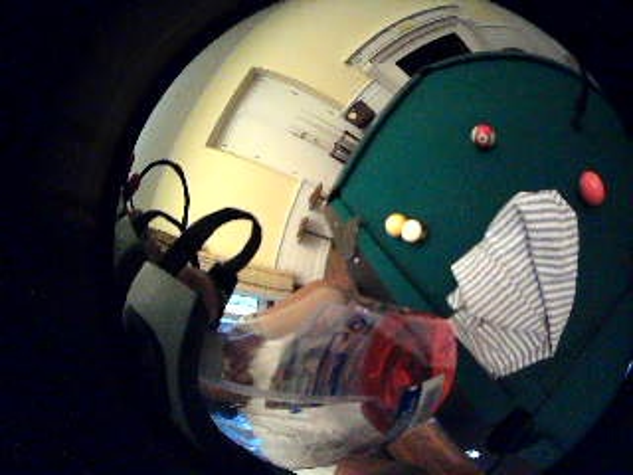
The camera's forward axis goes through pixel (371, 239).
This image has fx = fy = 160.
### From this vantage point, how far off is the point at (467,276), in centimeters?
Around 24.7 cm.

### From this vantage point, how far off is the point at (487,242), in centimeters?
Around 23.4 cm.

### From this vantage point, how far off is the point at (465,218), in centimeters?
Around 29.4 cm.

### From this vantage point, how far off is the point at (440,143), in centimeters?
Around 41.4 cm.

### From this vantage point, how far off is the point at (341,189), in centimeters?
Around 95.2 cm.

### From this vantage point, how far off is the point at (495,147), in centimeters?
Around 26.0 cm.

